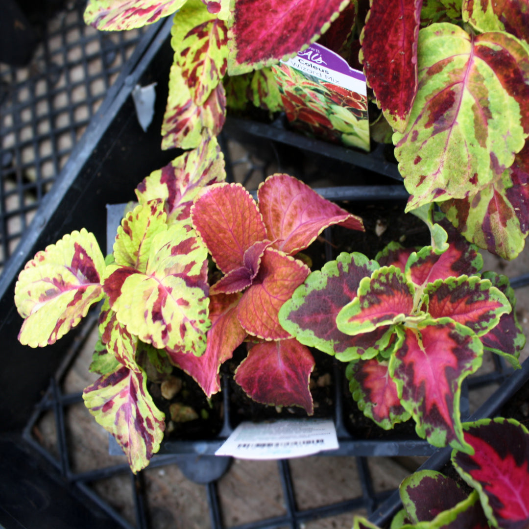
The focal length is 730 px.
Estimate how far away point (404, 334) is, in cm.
27.6
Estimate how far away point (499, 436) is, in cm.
27.9
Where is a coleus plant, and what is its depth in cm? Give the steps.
Location: (408, 326)
Edge pixels: (285, 303), (520, 348)
Span in pixels = √((520 - 285)² + (348 - 303)²) = 239 px
Actual span ≈ 9.2 cm
Depth = focal length · actual span / span in pixels = 730 · 9.2 / 239 = 28.1 cm
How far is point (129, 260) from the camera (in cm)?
30.8
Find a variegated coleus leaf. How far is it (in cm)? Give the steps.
Location: (165, 292)
Edge pixels: (158, 348), (173, 224)
Span in pixels = √((173 - 158)² + (348 - 224)²) = 125 px
Actual span ≈ 4.7 cm
Depth = focal length · actual span / span in pixels = 730 · 4.7 / 125 = 27.4 cm
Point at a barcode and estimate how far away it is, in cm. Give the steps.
Location: (280, 444)
Edge pixels: (237, 446), (323, 441)
Span in pixels = √((323 - 237)² + (446 - 441)²) = 86 px
Actual span ≈ 3.5 cm
Depth = focal length · actual span / span in pixels = 730 · 3.5 / 86 = 29.7 cm
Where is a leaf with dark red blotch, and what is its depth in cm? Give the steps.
Location: (436, 377)
Edge pixels: (436, 320), (436, 445)
Span in pixels = 445 - 320 = 125 px
Actual span ≈ 4.5 cm
Depth = focal length · actual span / span in pixels = 730 · 4.5 / 125 = 26.3 cm
